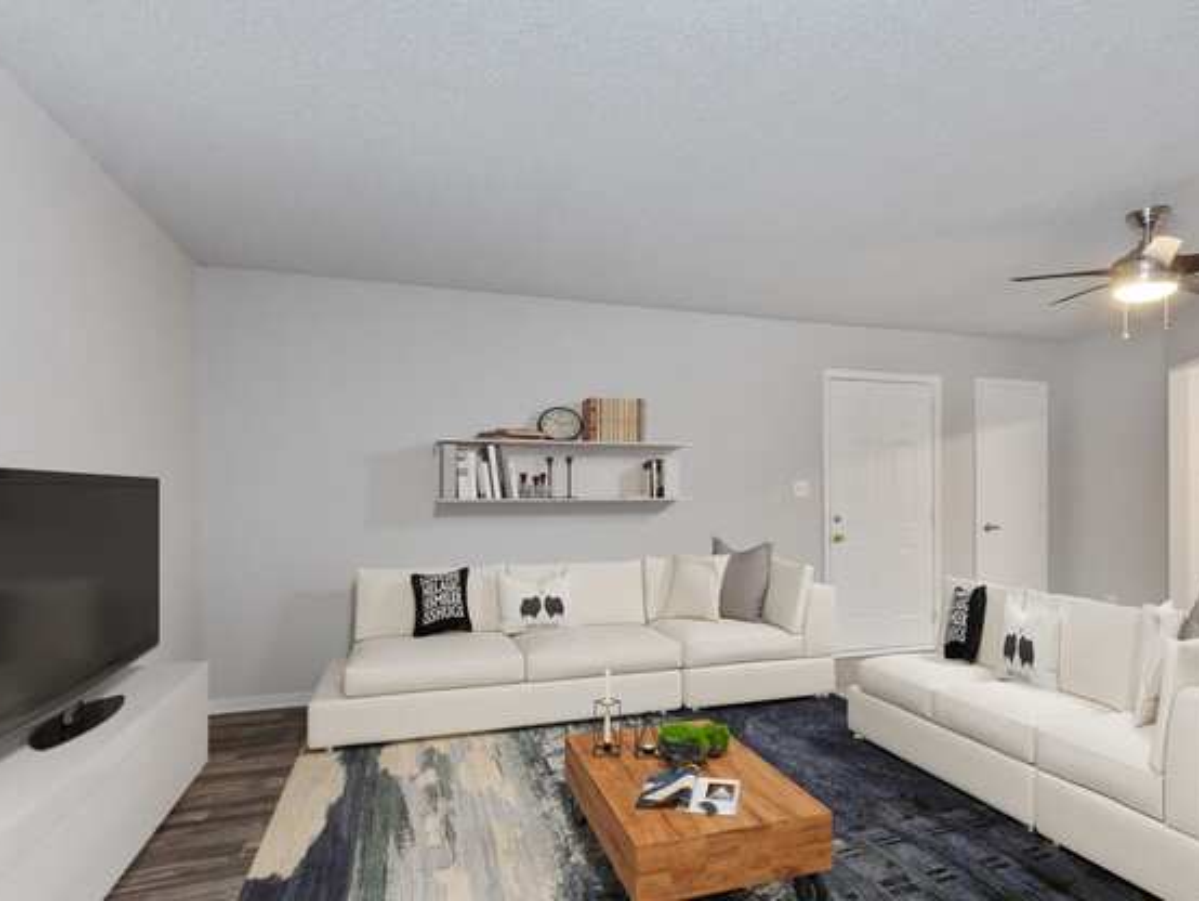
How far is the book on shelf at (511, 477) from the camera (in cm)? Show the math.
Opposite edges: (502, 450), (506, 499)
Real size ≈ 30.7 cm
Apparent size = √((506 − 502)² + (499 − 450)²) = 49 px
Focal length ≈ 770 px
Depth = focal length × real size ÷ apparent size = 770 × 30.7 ÷ 49 = 482.4 cm
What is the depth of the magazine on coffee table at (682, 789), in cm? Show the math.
Opposite edges: (641, 787), (740, 797)
Real size ≈ 31.2 cm
Apparent size = √((740 − 641)² + (797 − 787)²) = 100 px
Depth = focal length × real size ÷ apparent size = 770 × 31.2 ÷ 100 = 240.2 cm
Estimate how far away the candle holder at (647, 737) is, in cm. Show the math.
Opposite edges: (651, 713), (649, 756)
Real size ≈ 16.3 cm
Apparent size = √((651 − 649)² + (756 − 713)²) = 43 px
Depth = focal length × real size ÷ apparent size = 770 × 16.3 ÷ 43 = 291.9 cm
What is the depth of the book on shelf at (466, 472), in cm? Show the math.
Opposite edges: (464, 450), (467, 501)
Real size ≈ 31.1 cm
Apparent size = √((467 − 464)² + (501 − 450)²) = 51 px
Depth = focal length × real size ÷ apparent size = 770 × 31.1 ÷ 51 = 469.5 cm
